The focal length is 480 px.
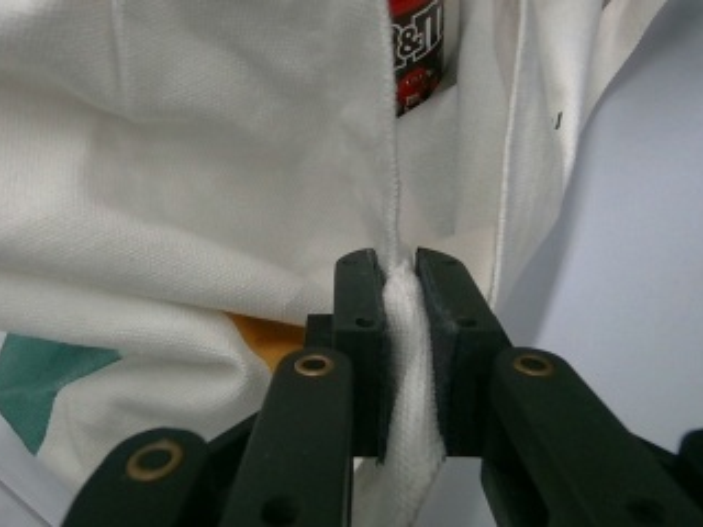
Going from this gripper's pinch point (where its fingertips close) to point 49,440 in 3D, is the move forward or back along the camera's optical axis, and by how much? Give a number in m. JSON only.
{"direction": "forward", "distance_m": 0.021}

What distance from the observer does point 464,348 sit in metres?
0.074

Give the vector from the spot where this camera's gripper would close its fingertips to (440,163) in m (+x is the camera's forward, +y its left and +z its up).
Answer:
(0.066, -0.025, 0.045)

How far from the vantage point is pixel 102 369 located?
0.124 metres

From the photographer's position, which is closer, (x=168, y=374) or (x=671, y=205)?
(x=168, y=374)

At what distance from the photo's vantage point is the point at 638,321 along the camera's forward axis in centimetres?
15.4

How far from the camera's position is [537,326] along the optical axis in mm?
158

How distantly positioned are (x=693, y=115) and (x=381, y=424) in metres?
0.196

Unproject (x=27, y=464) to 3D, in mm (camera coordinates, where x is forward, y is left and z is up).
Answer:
(153, 105, -65)

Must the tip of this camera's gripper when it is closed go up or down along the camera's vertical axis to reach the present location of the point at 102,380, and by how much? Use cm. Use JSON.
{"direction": "down", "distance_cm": 2.2}

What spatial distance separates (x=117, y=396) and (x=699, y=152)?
218 millimetres

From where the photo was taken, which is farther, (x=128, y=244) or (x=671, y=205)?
(x=671, y=205)

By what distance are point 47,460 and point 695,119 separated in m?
0.262

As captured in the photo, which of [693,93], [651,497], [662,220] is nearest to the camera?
[651,497]

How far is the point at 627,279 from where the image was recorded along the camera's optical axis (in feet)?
0.530

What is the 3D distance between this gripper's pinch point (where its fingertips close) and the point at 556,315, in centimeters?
7.6

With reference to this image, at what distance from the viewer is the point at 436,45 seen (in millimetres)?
188

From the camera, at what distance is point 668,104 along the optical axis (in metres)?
0.199

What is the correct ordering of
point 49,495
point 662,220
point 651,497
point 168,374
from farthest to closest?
point 662,220 → point 49,495 → point 168,374 → point 651,497

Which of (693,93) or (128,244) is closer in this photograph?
(128,244)

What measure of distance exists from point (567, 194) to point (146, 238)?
153 millimetres

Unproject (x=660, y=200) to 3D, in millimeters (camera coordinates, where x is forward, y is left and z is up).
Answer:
(175, -113, 23)

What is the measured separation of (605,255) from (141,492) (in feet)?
0.535

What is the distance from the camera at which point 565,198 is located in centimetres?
18.1

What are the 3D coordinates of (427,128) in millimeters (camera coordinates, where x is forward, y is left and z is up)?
(185, -29, 52)

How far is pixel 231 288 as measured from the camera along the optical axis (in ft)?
0.335
